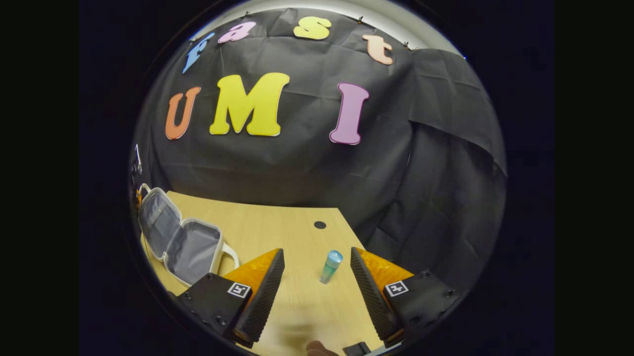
how far apart pixel x=380, y=155 and pixel x=310, y=107
Measure in mm.

Around 455mm.

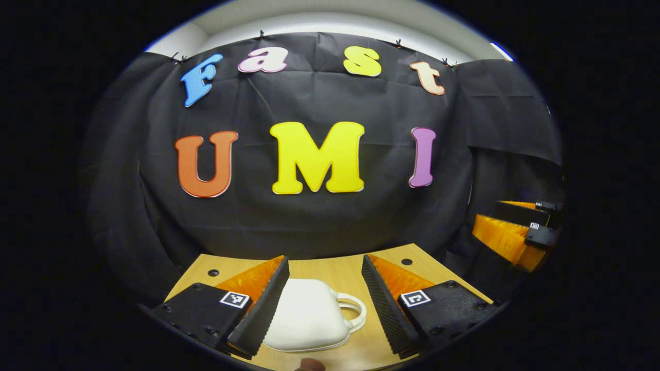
how far apart pixel x=388, y=183 and pixel x=337, y=78
Measure in mm.

Around 536mm.

